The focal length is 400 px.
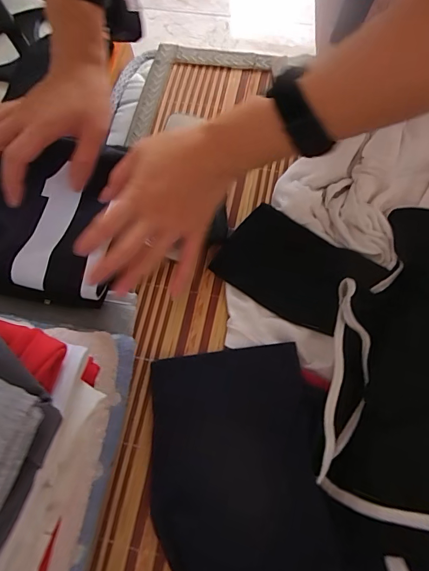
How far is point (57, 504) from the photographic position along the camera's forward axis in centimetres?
27.2

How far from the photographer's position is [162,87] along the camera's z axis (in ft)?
1.53

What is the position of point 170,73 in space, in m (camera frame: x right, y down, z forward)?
(-0.055, -0.268, 0.471)

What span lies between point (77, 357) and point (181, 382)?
0.16 meters

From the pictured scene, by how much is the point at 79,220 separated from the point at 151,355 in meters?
0.15

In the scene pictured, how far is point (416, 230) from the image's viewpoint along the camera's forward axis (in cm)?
39.2

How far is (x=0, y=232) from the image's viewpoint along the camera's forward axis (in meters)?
0.39

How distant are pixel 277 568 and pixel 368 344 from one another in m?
0.19

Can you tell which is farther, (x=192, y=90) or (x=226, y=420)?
(x=192, y=90)

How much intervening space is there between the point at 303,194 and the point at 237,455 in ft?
0.84

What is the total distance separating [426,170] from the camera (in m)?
0.42

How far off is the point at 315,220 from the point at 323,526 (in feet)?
0.88

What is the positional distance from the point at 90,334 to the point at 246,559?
8.80 inches

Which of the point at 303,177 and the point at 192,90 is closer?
the point at 303,177

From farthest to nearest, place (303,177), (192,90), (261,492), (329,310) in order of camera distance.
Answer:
(329,310) > (192,90) > (303,177) > (261,492)

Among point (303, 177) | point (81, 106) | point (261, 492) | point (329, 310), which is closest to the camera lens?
point (81, 106)

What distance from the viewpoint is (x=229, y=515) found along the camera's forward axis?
372 millimetres

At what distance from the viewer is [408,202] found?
416 millimetres

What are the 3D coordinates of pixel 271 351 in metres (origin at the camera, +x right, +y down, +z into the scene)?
(0.055, 0.060, 0.395)

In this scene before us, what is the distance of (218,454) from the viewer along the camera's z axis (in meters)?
0.39

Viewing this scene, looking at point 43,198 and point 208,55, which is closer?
point 43,198

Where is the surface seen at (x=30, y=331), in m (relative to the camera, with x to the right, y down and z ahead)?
(-0.111, 0.026, 0.248)

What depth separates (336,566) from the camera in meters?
0.33
